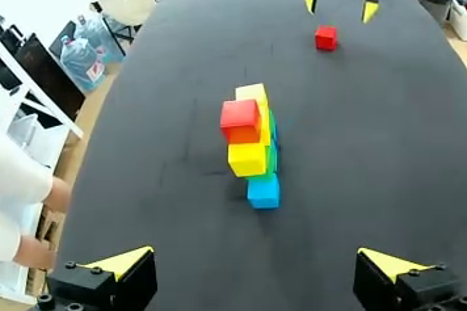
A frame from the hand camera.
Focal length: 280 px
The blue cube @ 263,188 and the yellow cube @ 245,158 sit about 0.057 m from each other.
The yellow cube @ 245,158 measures 0.035 m across.
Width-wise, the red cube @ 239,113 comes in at 0.034 m.
